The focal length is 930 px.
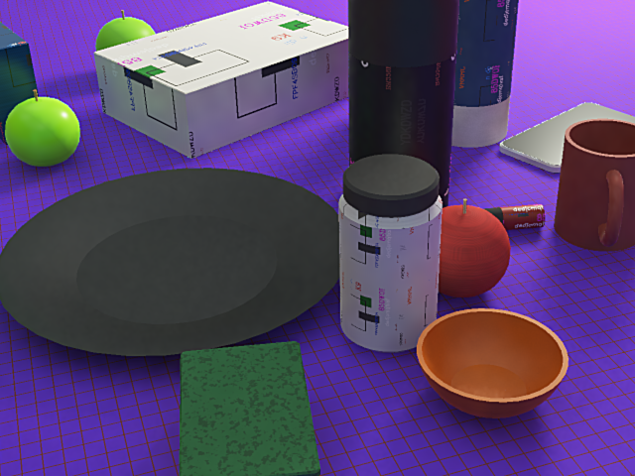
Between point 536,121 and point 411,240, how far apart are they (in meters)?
0.400

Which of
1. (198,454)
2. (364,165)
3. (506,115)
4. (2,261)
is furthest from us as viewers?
(506,115)

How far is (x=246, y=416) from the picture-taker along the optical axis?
496 mm

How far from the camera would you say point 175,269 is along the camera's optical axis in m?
0.687

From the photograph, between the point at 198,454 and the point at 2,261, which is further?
the point at 2,261

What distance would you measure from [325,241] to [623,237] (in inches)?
8.74

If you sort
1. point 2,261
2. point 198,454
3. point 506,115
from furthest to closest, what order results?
point 506,115 → point 2,261 → point 198,454

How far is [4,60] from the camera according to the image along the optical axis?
851 mm

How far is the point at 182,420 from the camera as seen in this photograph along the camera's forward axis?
49.5 centimetres

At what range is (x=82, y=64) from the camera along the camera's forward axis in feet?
3.497

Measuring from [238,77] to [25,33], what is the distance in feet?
1.450

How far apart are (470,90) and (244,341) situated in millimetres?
345

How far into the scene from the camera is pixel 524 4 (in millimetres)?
1217

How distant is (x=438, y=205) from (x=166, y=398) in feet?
0.665

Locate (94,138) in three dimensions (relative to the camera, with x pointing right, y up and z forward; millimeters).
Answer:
(-213, 95, 895)

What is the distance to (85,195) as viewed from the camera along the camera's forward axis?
758 millimetres

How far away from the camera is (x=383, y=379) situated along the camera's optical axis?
22.86 inches

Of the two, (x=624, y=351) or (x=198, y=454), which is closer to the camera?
(x=198, y=454)

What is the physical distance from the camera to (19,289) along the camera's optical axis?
64.8 centimetres

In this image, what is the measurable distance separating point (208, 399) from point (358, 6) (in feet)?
0.915

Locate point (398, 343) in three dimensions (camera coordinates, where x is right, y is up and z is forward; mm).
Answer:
(51, -67, 591)

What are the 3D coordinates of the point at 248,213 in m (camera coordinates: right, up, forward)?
(-0.055, 0.019, 0.748)

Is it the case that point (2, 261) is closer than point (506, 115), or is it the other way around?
point (2, 261)
